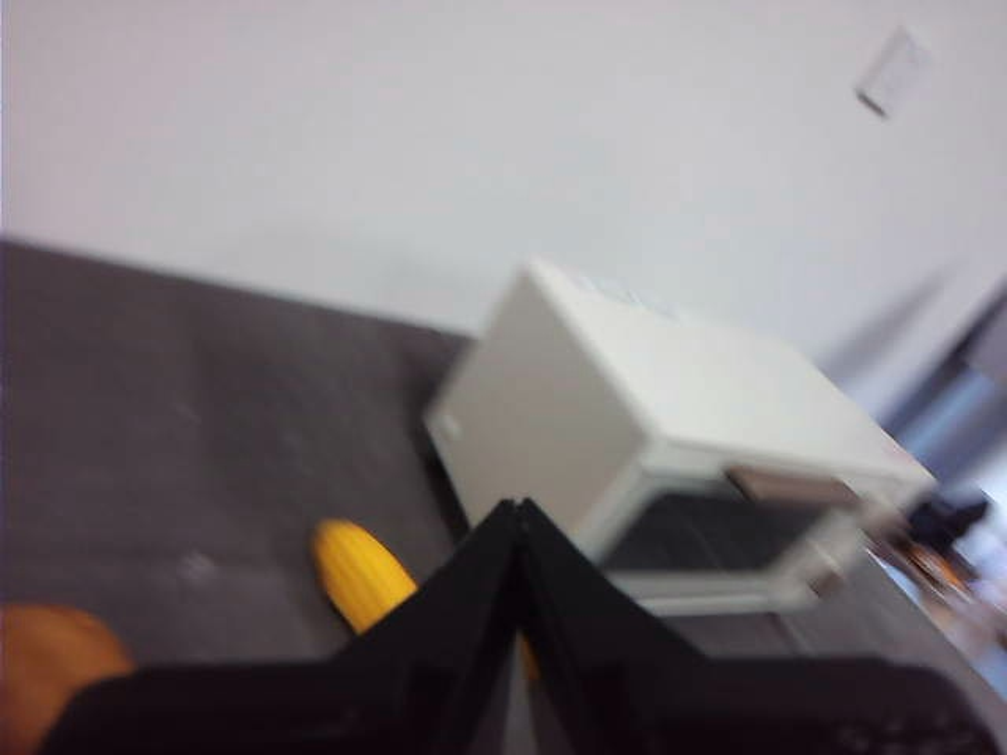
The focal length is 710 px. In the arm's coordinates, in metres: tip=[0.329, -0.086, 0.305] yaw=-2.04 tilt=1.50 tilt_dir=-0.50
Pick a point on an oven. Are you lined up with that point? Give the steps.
Oven: pixel (661, 433)
Going straight down, the gripper lands: below the image
Gap right in the image ≈ 0.132 m
Gap up in the image ≈ 0.266 m
Image right, in the arm's axes = (cos(yaw), sin(yaw)) = (cos(-2.04), sin(-2.04)) = (-0.452, -0.892)
Image up, in the arm's axes = (-sin(yaw), cos(yaw)) = (0.892, -0.452)
Move = gap right × image right + gap up × image up = 0.132 × (-0.452, -0.892) + 0.266 × (0.892, -0.452) = (0.178, -0.238) m
Goal = tip + move = (0.329, -0.086) + (0.178, -0.238) = (0.507, -0.324) m
Length of the move = √(0.178² + (-0.238)²) = 0.297 m
Lined up (within 0.02 m)? 0.297 ≥ 0.02, so no
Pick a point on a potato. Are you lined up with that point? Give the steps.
Potato: pixel (55, 675)
Going straight down, the gripper lands: below the image
Gap right in the image ≈ -0.100 m
Gap up in the image ≈ 0.123 m
Image right, in the arm's axes = (cos(yaw), sin(yaw)) = (cos(-2.04), sin(-2.04)) = (-0.452, -0.892)
Image up, in the arm's axes = (-sin(yaw), cos(yaw)) = (0.892, -0.452)
Move = gap right × image right + gap up × image up = -0.100 × (-0.452, -0.892) + 0.123 × (0.892, -0.452) = (0.155, 0.034) m
Goal = tip + move = (0.329, -0.086) + (0.155, 0.034) = (0.484, -0.052) m
Length of the move = √(0.155² + 0.034²) = 0.159 m
Lined up (within 0.02 m)? 0.159 ≥ 0.02, so no
